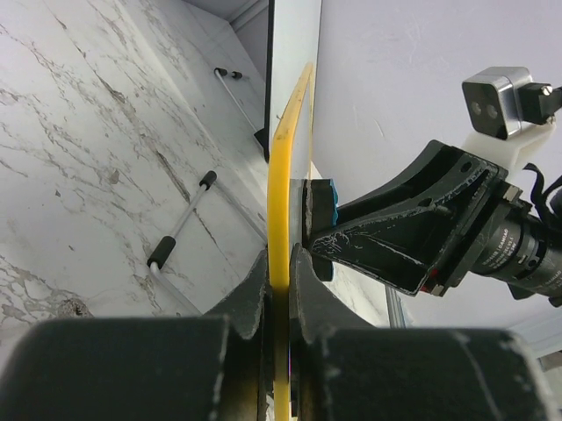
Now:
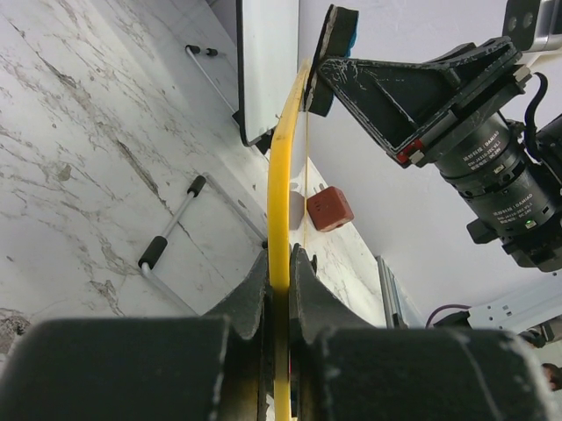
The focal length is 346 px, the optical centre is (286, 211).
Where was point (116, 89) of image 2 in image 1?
[156, 105]
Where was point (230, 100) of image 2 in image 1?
[252, 119]
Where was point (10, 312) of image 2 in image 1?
[70, 294]
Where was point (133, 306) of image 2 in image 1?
[167, 301]
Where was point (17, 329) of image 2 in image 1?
[76, 309]
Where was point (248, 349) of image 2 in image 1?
on the gripper
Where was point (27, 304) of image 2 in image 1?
[84, 289]
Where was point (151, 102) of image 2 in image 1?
[185, 118]
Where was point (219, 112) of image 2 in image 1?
[242, 130]
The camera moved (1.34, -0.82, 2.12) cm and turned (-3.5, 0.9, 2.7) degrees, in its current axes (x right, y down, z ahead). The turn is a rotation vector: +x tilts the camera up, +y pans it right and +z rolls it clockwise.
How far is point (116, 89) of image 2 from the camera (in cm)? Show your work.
Match in image 1: (156, 105)
Lens distortion: small
Without the rotation = (156, 105) rotated by (3.5, -0.9, -2.7) degrees = (142, 87)
Shift in x = 142 - 116 = 26 px
Pixels from centre = 142 - 286 = -144 px
Depth = (focal length * move right - pixels from centre * move ahead) / shift = (346 * 1.34 - (-144) * 2.12) / 26 = (463.64 - (-305.28)) / 26 = 768.92 / 26 = 29.6 cm
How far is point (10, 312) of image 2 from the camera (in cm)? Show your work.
Match in image 1: (70, 294)
Lens distortion: small
Without the rotation = (70, 294) rotated by (3.5, -0.9, -2.7) degrees = (69, 283)
Shift in x = 69 - 10 = 59 px
Pixels from centre = 69 - 286 = -217 px
Depth = (focal length * move right - pixels from centre * move ahead) / shift = (346 * 1.34 - (-217) * 2.12) / 59 = (463.64 - (-460.04)) / 59 = 923.68 / 59 = 15.7 cm
